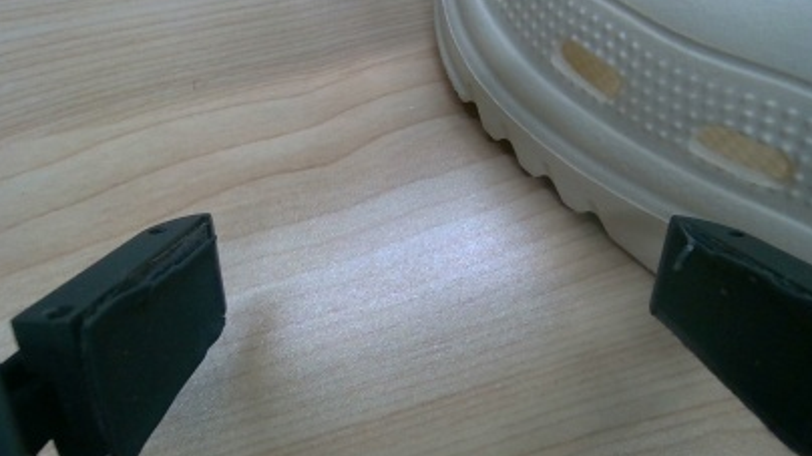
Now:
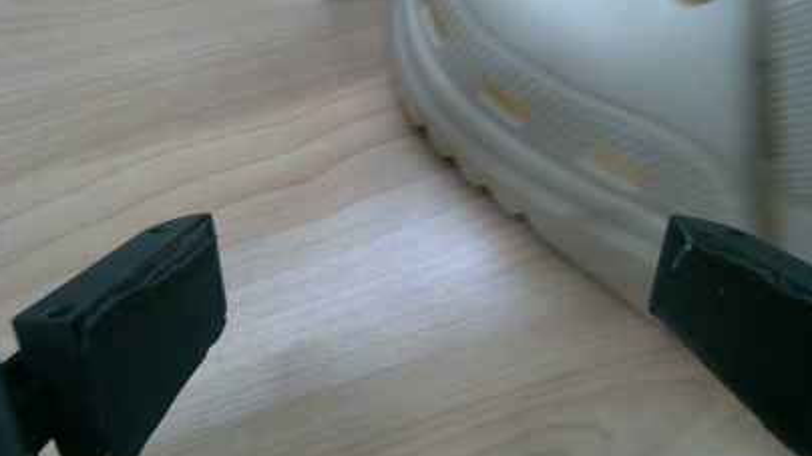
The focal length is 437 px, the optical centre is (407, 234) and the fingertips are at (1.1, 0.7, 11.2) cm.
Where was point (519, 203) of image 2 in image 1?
[590, 199]
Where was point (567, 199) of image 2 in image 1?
[664, 196]
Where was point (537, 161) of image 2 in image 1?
[627, 145]
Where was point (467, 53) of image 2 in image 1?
[545, 4]
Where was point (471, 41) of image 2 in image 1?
out of view
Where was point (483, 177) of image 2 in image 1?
[545, 166]
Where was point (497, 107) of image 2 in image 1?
[576, 75]
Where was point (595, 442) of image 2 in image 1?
out of view
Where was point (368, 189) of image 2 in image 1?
[404, 176]
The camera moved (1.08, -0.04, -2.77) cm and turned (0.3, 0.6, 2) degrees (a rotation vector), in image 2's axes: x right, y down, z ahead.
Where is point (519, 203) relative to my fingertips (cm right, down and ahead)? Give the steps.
Same point in image 1: (590, 199)
Lens distortion: small
Corrected for the turn = (590, 199) rotated by (-0.3, -0.6, -2) degrees = (583, 195)
Parallax in x = 583 - 519 = 64 px
Pixels from centre = 583 - 407 = 176 px
Depth = (focal length · move right - pixels from centre · move ahead) / parallax = (437 · 1.08 - 176 · (-2.77)) / 64 = (471.96 - (-487.52)) / 64 = 959.48 / 64 = 15.0 cm
Right of the camera = (x - centre x) · depth / focal length = (519 - 407) · 15.0 / 437 = 3.8 cm
Down from the camera = (y - centre y) · depth / focal length = (203 - 234) · 15.0 / 437 = -1.1 cm
Offset = (right, down, depth) - fingertips = (3.8, -1.1, 15.0) - (1.1, 0.7, 11.2) = (2.7, -1.8, 3.8) cm
Would closing now pinch that exact spot? no
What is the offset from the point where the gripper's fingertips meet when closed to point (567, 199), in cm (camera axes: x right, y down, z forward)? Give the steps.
Same point in image 1: (664, 196)
Lens distortion: small
Corrected for the turn = (664, 196) rotated by (-0.3, -0.6, -2) degrees = (656, 190)
Parallax in x = 656 - 567 = 89 px
Pixels from centre = 656 - 407 = 249 px
Depth = (focal length · move right - pixels from centre · move ahead) / parallax = (437 · 1.08 - 249 · (-2.77)) / 89 = (471.96 - (-689.73)) / 89 = 1161.69 / 89 = 13.1 cm
Right of the camera = (x - centre x) · depth / focal length = (567 - 407) · 13.1 / 437 = 4.8 cm
Down from the camera = (y - centre y) · depth / focal length = (199 - 234) · 13.1 / 437 = -1.0 cm
Offset = (right, down, depth) - fingertips = (4.8, -1.0, 13.1) - (1.1, 0.7, 11.2) = (3.7, -1.7, 1.9) cm
Would closing now pinch that exact spot? no
